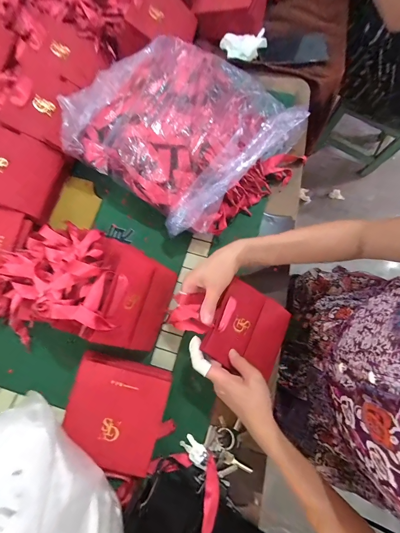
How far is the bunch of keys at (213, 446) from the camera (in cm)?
41.6
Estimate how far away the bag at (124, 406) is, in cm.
41.5
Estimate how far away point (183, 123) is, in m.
0.438
